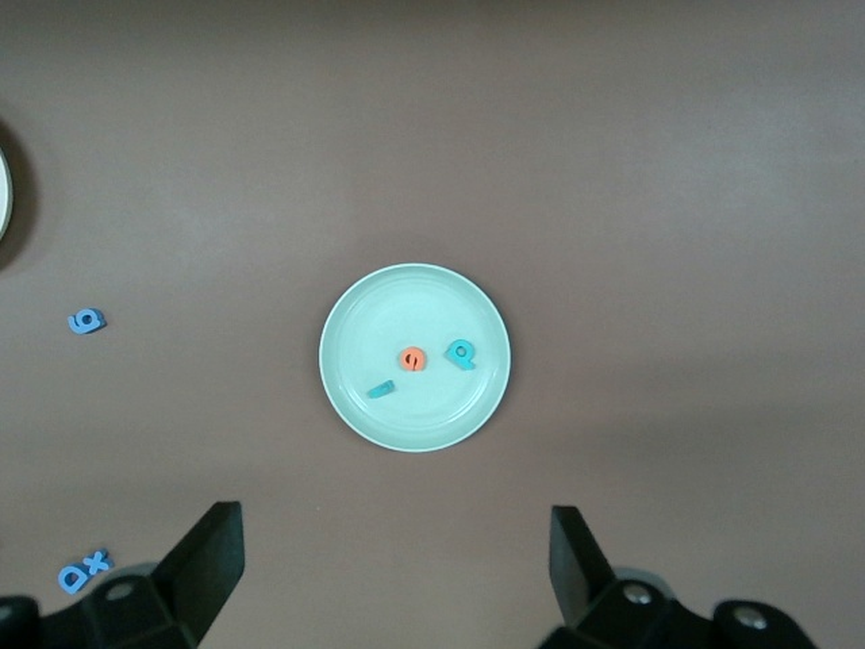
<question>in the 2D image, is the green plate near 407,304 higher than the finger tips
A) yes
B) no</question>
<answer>A</answer>
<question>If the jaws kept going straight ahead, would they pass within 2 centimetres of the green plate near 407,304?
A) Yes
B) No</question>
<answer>B</answer>
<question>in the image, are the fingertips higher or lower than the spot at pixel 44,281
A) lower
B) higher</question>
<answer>A</answer>
